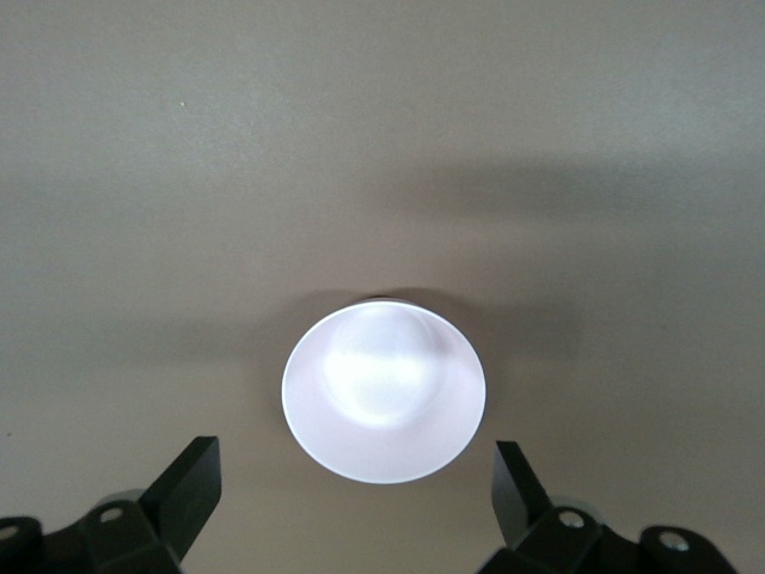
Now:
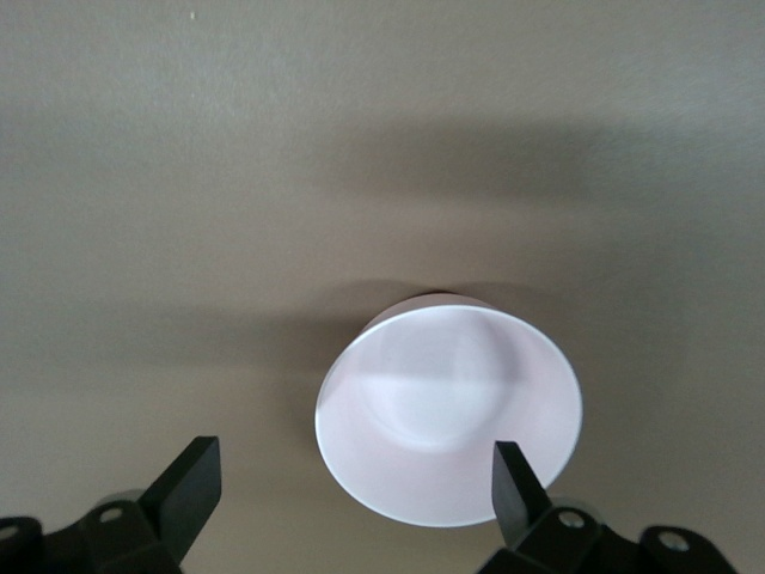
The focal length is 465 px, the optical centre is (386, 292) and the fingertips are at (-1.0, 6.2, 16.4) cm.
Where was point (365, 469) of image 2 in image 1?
[329, 441]
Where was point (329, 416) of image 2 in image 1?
[295, 399]
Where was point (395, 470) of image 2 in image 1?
[353, 442]
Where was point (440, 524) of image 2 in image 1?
[392, 481]
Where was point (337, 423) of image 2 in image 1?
[303, 405]
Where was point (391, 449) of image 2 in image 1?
[350, 425]
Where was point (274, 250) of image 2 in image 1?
[249, 270]
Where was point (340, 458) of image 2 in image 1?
[308, 433]
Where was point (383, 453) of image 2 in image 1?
[343, 429]
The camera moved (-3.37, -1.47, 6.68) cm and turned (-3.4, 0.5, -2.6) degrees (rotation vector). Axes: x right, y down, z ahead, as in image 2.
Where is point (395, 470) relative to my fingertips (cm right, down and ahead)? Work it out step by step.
Match in image 1: (353, 442)
Lens distortion: small
Corrected for the turn = (353, 442) rotated by (3.4, -0.5, 2.6) degrees = (343, 410)
Shift in y = 410 − 470 = -60 px
Pixels from centre = 410 − 292 = 118 px
Depth = (focal length × move down − pixels from centre × move ahead) / shift = (465 × (-1.47) − 118 × 6.68) / (-60) = (-683.55 − 788.24) / (-60) = -1471.79 / (-60) = 24.5 cm
Right of the camera = (x − centre x) × depth / focal length = (395 − 386) × 24.5 / 465 = 0.5 cm
Down from the camera = (y − centre y) × depth / focal length = (470 − 292) × 24.5 / 465 = 9.4 cm
From the fingertips = (right, down, depth) − fingertips = (0.5, 9.4, 24.5) − (-1.0, 6.2, 16.4) = (1.5, 3.2, 8.1) cm
Is that point where the fingertips would close? no
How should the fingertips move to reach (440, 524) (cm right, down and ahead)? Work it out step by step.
Match in image 1: (392, 481)
Lens distortion: small
Corrected for the turn = (392, 481) rotated by (3.4, -0.5, 2.6) degrees = (380, 450)
Shift in y = 450 − 524 = -74 px
Pixels from centre = 450 − 292 = 158 px
Depth = (focal length × move down − pixels from centre × move ahead) / shift = (465 × (-1.47) − 158 × 6.68) / (-74) = (-683.55 − 1055.44) / (-74) = -1738.99 / (-74) = 23.5 cm
Right of the camera = (x − centre x) × depth / focal length = (440 − 386) × 23.5 / 465 = 2.7 cm
Down from the camera = (y − centre y) × depth / focal length = (524 − 292) × 23.5 / 465 = 11.7 cm
From the fingertips = (right, down, depth) − fingertips = (2.7, 11.7, 23.5) − (-1.0, 6.2, 16.4) = (3.7, 5.5, 7.1) cm
Is that point where the fingertips would close? no
